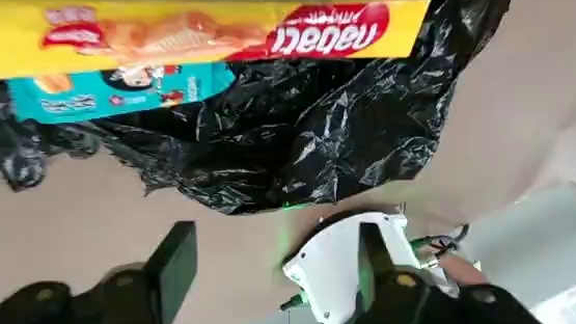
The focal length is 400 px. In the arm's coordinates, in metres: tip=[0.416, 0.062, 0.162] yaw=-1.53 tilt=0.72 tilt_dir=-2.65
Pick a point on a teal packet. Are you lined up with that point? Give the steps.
Teal packet: pixel (112, 93)
Where the gripper would land if lowered straight down: (202, 23)
Gap right in the picture ≈ -0.063 m
Gap up in the picture ≈ -0.013 m
Picture right, in the arm's axes = (cos(yaw), sin(yaw)) = (cos(-1.53), sin(-1.53)) = (0.041, -0.999)
Picture up, in the arm's axes = (-sin(yaw), cos(yaw)) = (0.999, 0.041)
Move = gap right × picture right + gap up × picture up = -0.063 × (0.041, -0.999) + (-0.013) × (0.999, 0.041) = (-0.016, 0.062) m
New position = tip + move = (0.416, 0.062) + (-0.016, 0.062) = (0.400, 0.124) m
Length of the move = √((-0.016)² + 0.062²) = 0.064 m
Lined up (within 0.02 m)? 0.064 ≥ 0.02, so no
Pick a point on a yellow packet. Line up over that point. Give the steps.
Yellow packet: pixel (196, 25)
Where the gripper would land if lowered straight down: (202, 23)
Gap right in the picture ≈ -0.010 m
Gap up in the picture ≈ 0.057 m
Picture right, in the arm's axes = (cos(yaw), sin(yaw)) = (cos(-1.53), sin(-1.53)) = (0.041, -0.999)
Picture up, in the arm's axes = (-sin(yaw), cos(yaw)) = (0.999, 0.041)
Move = gap right × picture right + gap up × picture up = -0.010 × (0.041, -0.999) + 0.057 × (0.999, 0.041) = (0.057, 0.012) m
New position = tip + move = (0.416, 0.062) + (0.057, 0.012) = (0.473, 0.074) m
Length of the move = √(0.057² + 0.012²) = 0.058 m
Already lined up (within 0.02 m)? 0.058 ≥ 0.02, so no
